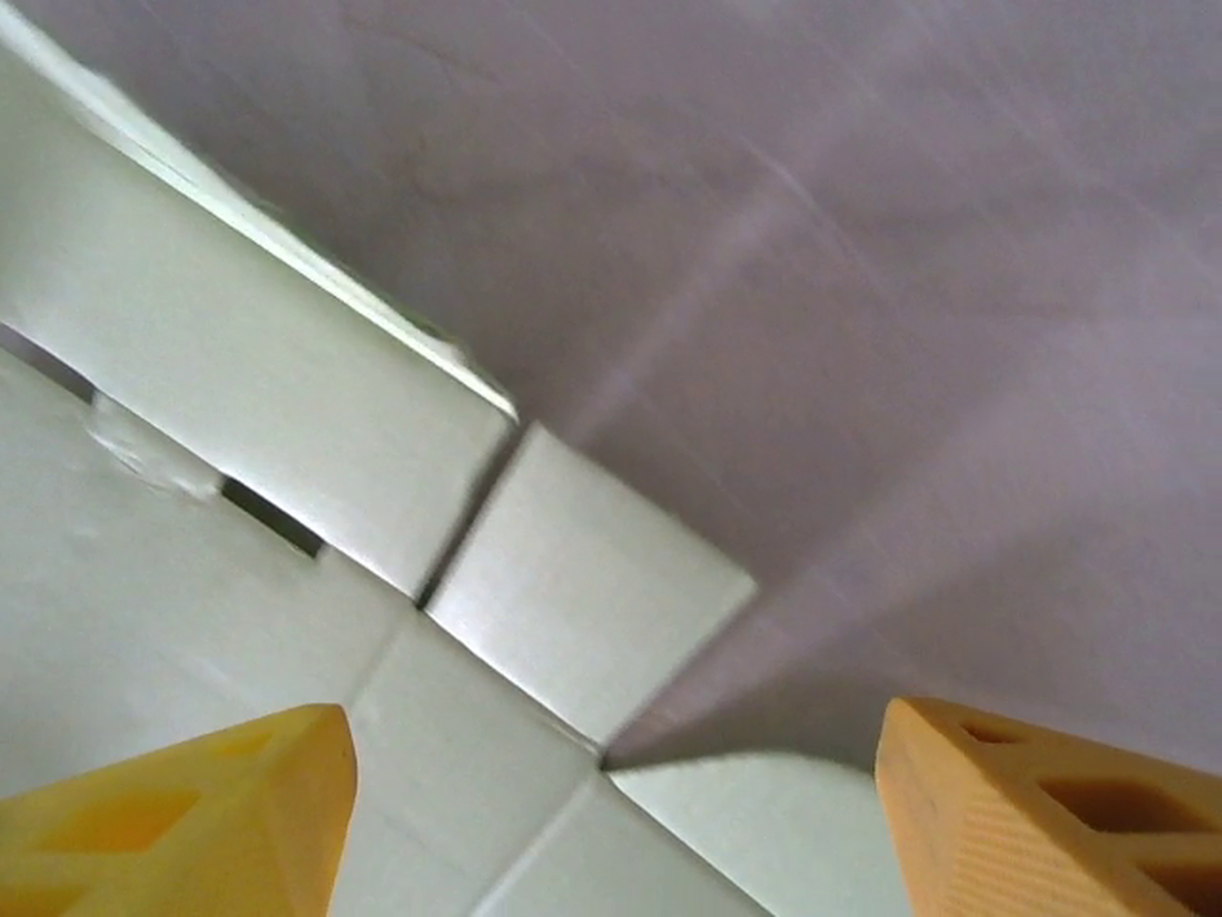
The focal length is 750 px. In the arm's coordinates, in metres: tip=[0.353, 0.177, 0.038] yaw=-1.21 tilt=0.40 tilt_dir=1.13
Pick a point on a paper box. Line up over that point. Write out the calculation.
Paper box: pixel (573, 593)
Going straight down, the gripper lands at: (658, 658)
Error right in the picture ≈ -0.014 m
Error up in the picture ≈ 0.009 m
Picture right, in the arm's axes = (cos(yaw), sin(yaw)) = (cos(-1.21), sin(-1.21)) = (0.353, -0.936)
Picture up, in the arm's axes = (-sin(yaw), cos(yaw)) = (0.936, 0.353)
Move = error right * picture right + error up * picture up = -0.014 * (0.353, -0.936) + 0.009 * (0.936, 0.353) = (0.003, 0.016) m
Target = tip + move = (0.353, 0.177) + (0.003, 0.016) = (0.356, 0.193) m
Length of the move = sqrt(0.003^2 + 0.016^2) = 0.016 m
Already lined up (within 0.02 m)? 0.016 < 0.02, so yes
